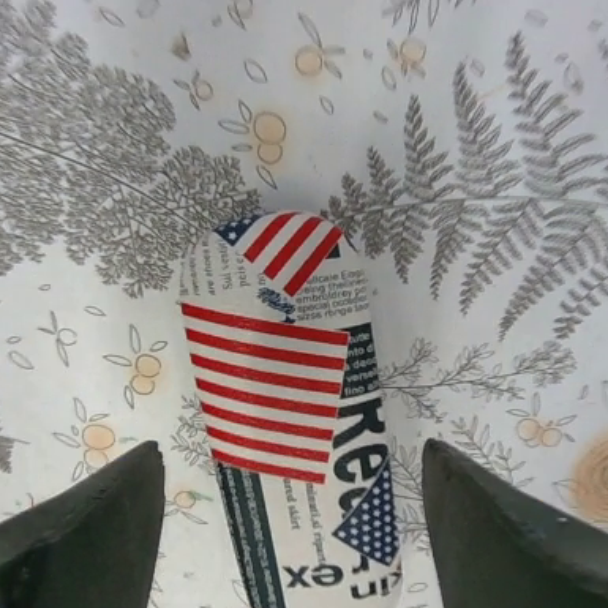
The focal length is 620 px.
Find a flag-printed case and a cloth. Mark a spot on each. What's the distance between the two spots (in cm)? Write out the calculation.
Flag-printed case: at (275, 286), depth: about 18.7 cm
Cloth: at (559, 174), depth: about 21.3 cm
Offset across the image: about 10.7 cm
Depth offset = 21.3 - 18.7 = 2.6 cm
Straight-line distance = sqrt(offset across the image^2 + depth offset^2) = sqrt(10.7^2 + 2.6^2) = 11.0 cm
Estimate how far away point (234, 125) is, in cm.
20.6
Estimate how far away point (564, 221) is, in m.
0.218
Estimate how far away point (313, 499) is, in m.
0.208
